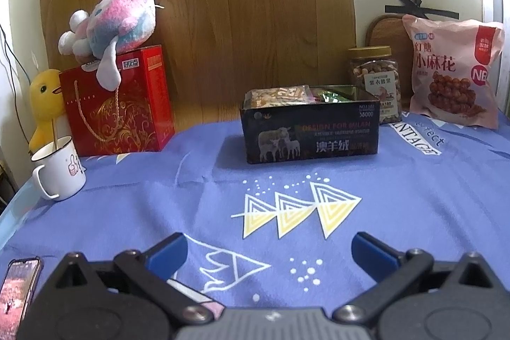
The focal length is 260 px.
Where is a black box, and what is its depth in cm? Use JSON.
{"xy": [311, 133], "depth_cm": 36.9}
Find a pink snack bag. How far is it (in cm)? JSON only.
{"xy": [453, 73], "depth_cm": 41.1}
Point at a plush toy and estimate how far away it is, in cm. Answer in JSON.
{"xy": [115, 24], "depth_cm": 32.4}
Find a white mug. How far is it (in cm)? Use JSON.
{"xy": [57, 168], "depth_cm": 31.6}
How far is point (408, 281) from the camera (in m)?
0.072
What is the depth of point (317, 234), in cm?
25.7
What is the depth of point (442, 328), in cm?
4.3
